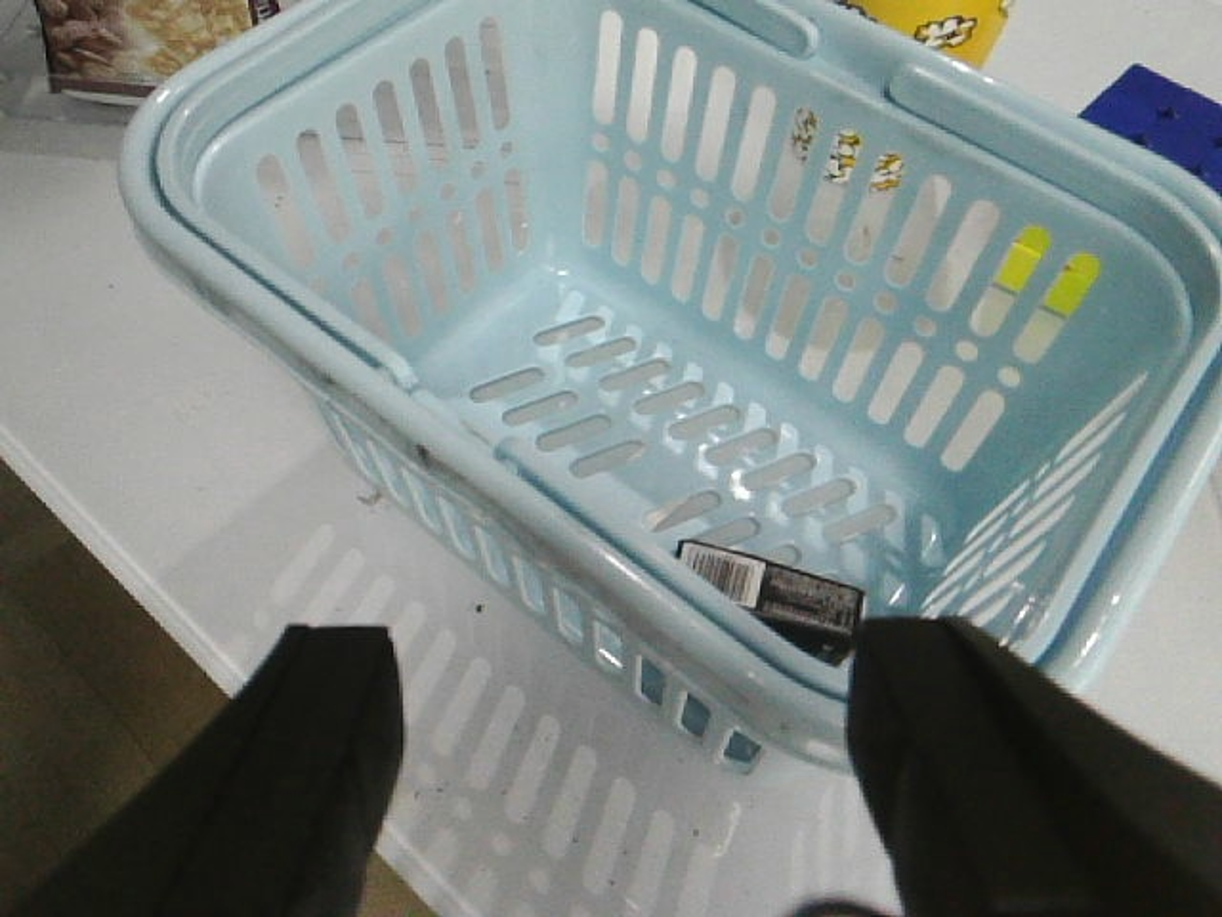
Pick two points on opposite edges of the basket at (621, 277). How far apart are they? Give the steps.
Physical size ≈ 31.3 cm
Opposite edges: (202, 61), (1151, 574)
Size in pixels = √((1151 - 202)² + (574 - 61)²) = 1079 px
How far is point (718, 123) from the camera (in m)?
0.41
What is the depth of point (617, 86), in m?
0.41
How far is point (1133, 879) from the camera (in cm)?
6.9
